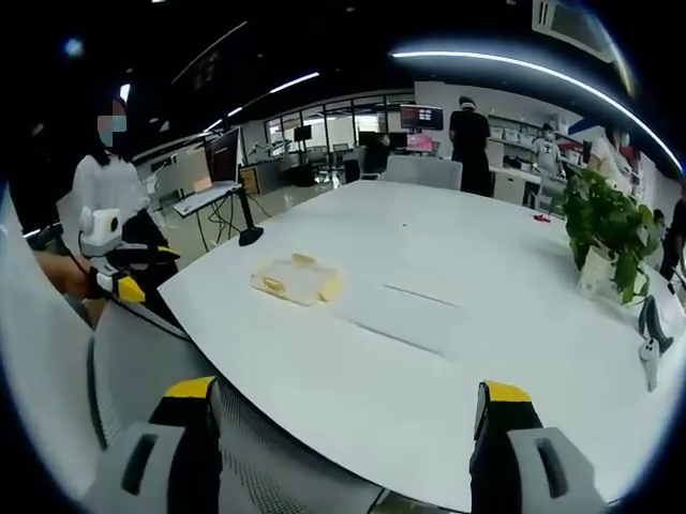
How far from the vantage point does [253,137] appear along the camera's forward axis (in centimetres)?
514.8

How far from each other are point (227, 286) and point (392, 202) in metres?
0.671

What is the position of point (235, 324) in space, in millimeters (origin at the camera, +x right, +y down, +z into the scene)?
(-193, 91, 360)

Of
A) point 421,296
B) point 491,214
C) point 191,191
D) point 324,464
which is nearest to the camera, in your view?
point 324,464

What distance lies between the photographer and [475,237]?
562 millimetres

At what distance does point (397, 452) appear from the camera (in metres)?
0.179

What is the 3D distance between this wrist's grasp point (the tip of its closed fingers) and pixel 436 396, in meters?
0.171

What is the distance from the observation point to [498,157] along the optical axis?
7.115 ft

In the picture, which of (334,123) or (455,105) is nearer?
(455,105)

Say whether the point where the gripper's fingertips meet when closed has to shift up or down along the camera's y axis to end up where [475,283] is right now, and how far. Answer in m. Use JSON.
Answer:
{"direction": "up", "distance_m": 0.037}

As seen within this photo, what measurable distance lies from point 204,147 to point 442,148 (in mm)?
6136

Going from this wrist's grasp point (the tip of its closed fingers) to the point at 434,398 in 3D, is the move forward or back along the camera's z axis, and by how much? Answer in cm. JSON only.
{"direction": "forward", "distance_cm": 9.9}

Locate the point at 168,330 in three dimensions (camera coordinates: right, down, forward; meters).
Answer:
(-0.309, 0.100, 0.300)

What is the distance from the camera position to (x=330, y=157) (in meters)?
5.010

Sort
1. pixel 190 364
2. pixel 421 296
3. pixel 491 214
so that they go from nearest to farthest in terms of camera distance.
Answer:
1. pixel 190 364
2. pixel 421 296
3. pixel 491 214

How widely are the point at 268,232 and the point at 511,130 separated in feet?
16.955

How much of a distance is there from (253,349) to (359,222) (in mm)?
508

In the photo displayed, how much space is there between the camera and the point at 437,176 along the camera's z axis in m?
1.097

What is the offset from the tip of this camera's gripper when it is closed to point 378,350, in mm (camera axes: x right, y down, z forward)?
(37, 52, 172)

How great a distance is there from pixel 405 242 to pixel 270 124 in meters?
6.756

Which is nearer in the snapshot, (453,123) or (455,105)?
(453,123)

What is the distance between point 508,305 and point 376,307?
0.251m

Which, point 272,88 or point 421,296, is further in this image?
point 272,88

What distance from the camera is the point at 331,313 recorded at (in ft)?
1.219

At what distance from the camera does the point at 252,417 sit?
0.232 m

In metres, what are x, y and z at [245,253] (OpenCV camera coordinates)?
(-0.278, -0.058, 0.595)

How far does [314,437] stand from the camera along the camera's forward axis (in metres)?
0.202
